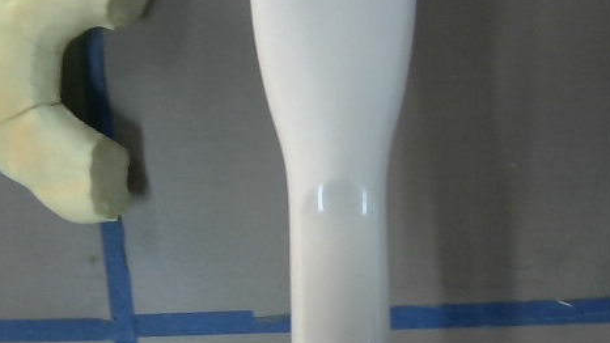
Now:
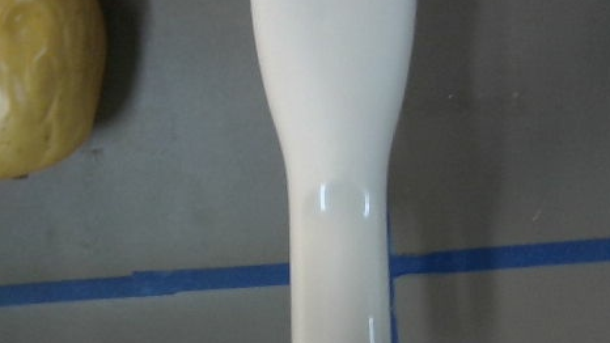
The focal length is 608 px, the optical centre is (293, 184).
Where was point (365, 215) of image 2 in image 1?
moved
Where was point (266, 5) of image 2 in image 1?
moved
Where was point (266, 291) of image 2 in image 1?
out of view
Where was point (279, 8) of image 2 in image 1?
moved
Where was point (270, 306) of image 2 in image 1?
out of view
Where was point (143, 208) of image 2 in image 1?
out of view
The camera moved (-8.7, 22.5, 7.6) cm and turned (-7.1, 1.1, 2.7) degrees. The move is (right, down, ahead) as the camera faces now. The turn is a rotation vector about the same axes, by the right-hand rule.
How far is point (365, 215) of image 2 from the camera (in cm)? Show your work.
Same point in image 1: it moved, so can't triangulate
Depth by eye ≈ 14.3 cm
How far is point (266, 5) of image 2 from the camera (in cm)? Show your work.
Same point in image 1: it moved, so can't triangulate
Depth by eye ≈ 14.2 cm
